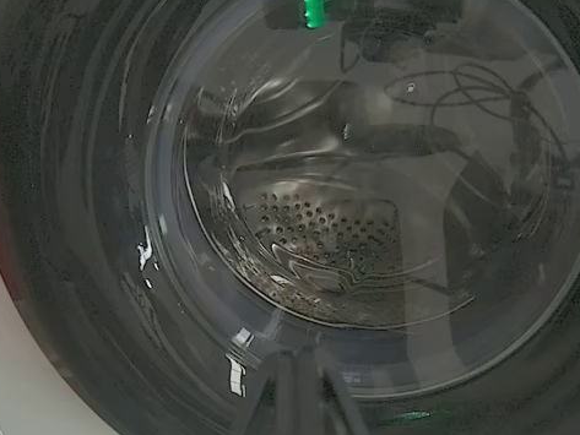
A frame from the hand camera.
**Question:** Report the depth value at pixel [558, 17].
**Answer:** approx. 12.6 in

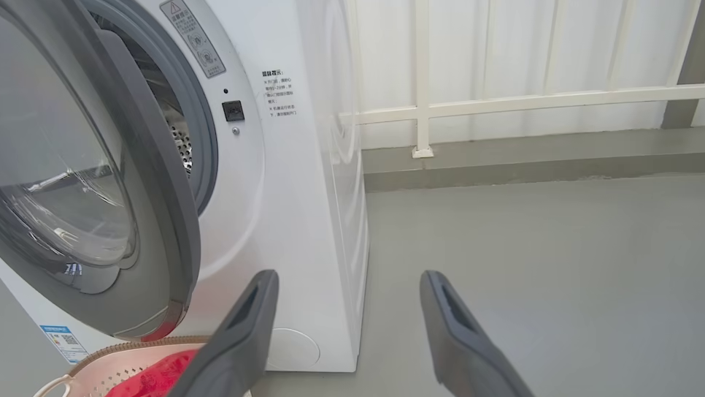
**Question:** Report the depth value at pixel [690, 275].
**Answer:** approx. 26.6 in

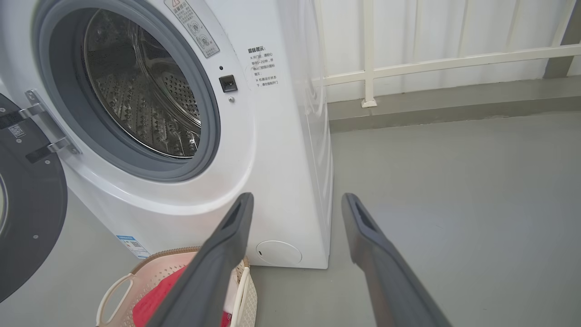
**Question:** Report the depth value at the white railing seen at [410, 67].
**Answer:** approx. 36.3 in

